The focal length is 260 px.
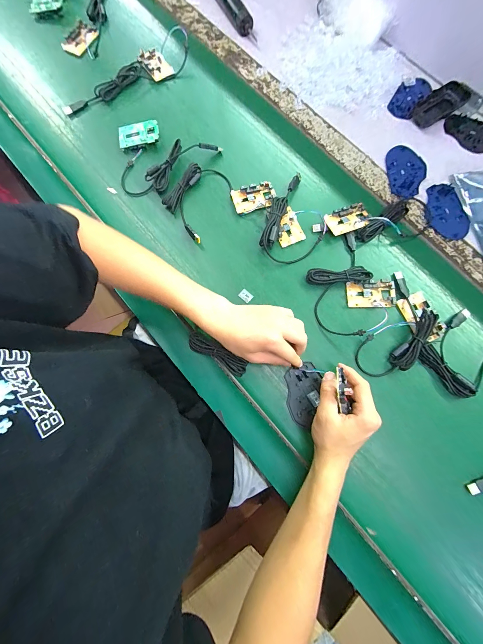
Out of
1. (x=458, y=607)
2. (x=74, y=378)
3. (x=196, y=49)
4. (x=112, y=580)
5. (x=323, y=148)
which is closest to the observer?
(x=112, y=580)

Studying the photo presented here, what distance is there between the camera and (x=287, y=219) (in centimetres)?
46.3

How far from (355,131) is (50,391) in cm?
65.3

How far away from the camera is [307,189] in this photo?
489mm

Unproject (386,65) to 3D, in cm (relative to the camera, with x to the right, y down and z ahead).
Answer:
(30.3, -53.6, 54.1)

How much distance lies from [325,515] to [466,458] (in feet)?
0.799

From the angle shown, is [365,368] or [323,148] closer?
[365,368]

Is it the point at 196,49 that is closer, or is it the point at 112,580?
the point at 112,580

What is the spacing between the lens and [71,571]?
0.551 feet

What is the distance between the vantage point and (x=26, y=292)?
0.835 feet

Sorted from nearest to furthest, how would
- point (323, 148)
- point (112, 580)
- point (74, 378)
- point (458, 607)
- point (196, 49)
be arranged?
point (112, 580) < point (74, 378) < point (458, 607) < point (323, 148) < point (196, 49)

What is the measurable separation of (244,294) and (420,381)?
31.5cm

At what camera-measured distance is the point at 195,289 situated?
0.363 metres

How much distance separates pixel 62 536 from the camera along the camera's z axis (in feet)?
0.568

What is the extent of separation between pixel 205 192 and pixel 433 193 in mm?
424

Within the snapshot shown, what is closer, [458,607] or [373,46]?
[458,607]

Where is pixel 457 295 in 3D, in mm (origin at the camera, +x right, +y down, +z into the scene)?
(366, -45, 437)

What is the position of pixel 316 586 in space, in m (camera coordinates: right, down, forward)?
(0.083, 0.295, 0.288)

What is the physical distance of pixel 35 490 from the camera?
0.583 ft

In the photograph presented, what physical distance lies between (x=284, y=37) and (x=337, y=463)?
82.1 centimetres

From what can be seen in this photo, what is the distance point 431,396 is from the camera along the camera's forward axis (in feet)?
1.339

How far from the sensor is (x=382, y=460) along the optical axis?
1.265ft

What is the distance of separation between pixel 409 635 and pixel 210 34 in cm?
110.3
